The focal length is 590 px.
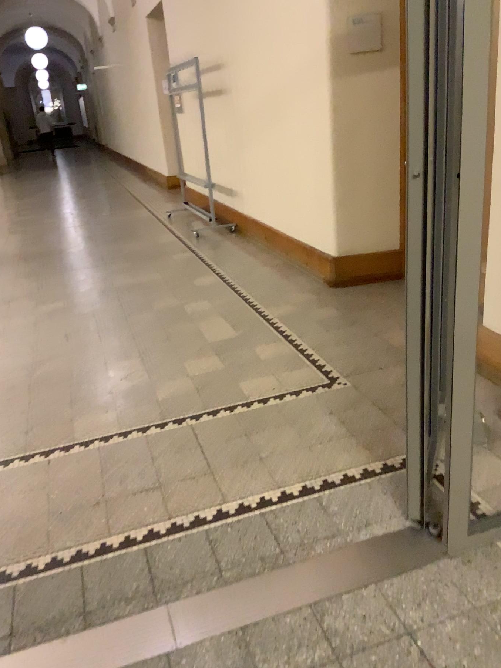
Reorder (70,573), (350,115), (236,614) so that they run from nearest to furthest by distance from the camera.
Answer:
(236,614), (70,573), (350,115)

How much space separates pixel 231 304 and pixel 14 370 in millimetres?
1476

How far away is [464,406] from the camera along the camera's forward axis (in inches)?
62.5

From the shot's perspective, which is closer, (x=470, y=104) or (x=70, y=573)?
(x=470, y=104)

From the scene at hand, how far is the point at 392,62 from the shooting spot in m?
3.81

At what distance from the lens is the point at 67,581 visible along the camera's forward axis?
1793mm

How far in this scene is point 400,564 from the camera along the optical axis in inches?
68.4

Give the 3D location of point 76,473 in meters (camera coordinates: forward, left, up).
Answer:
(2.35, 0.69, -0.55)

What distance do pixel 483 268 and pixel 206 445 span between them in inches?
54.8

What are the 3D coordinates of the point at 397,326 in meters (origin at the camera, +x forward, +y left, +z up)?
(3.44, -0.86, 0.04)

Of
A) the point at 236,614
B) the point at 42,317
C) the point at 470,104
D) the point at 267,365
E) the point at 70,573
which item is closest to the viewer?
the point at 470,104

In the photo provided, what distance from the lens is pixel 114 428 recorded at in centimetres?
265

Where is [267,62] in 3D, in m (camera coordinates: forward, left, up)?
(4.72, -0.14, 2.18)

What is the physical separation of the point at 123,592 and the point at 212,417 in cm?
103

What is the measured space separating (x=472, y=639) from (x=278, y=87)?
4.13 m

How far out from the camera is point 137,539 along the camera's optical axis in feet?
6.38

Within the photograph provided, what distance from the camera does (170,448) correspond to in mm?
2462

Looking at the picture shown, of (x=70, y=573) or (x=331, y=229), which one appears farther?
(x=331, y=229)

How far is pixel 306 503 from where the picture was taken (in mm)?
2038

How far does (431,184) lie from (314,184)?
285cm

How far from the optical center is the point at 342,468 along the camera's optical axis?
2.21m

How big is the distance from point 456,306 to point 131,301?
10.4 ft

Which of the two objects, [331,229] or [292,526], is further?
[331,229]
